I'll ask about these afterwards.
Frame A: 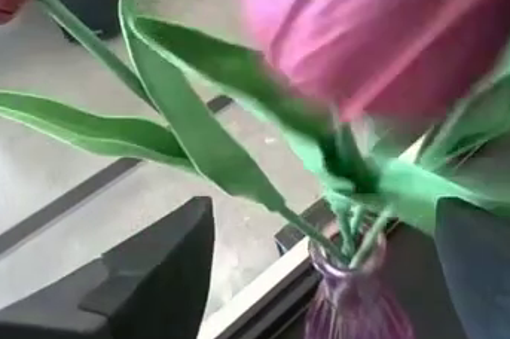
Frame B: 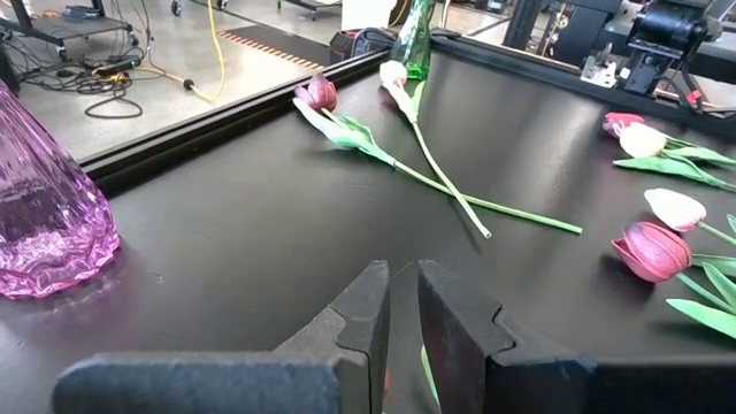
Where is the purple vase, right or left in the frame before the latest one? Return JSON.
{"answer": "right"}
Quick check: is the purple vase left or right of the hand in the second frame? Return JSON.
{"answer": "left"}
